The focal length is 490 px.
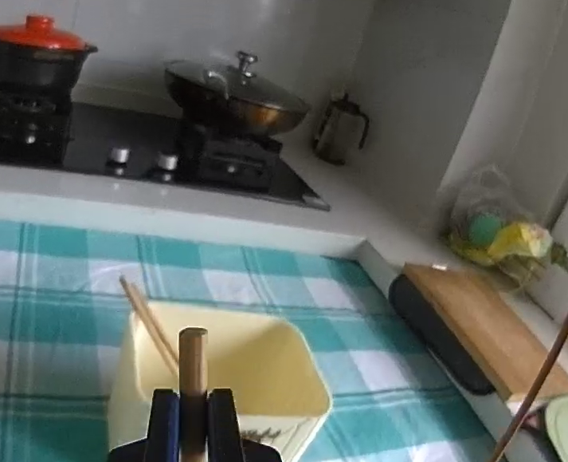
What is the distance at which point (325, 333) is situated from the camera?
2.305 ft

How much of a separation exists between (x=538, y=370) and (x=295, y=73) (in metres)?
0.994

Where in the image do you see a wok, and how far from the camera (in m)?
[236, 98], 0.886 m

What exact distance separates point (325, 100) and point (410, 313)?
818 millimetres

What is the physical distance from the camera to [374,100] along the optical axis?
1.308m

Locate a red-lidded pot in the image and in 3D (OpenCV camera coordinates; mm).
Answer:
(33,58), at (-423, -316, 749)

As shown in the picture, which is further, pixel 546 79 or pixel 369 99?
pixel 369 99

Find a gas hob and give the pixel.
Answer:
[113, 142]

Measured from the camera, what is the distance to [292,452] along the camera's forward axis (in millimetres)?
381

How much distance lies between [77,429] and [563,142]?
3.607 feet

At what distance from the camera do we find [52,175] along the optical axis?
71.4 centimetres

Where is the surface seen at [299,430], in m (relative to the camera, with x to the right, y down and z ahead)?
(0.017, 0.155, 0.366)

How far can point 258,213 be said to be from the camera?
85.5 cm

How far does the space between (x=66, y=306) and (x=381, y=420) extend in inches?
16.44

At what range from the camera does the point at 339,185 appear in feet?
3.897

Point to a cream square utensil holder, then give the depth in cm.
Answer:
(264, 381), 47.1 cm

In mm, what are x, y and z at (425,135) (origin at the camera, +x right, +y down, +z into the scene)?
(342, -229, 1134)

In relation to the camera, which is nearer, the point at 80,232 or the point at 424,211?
the point at 80,232

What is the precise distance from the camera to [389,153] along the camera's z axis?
1240 millimetres

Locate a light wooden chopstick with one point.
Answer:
(190, 389)

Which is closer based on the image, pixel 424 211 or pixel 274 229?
pixel 274 229

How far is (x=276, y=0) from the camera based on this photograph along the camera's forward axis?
1.223m
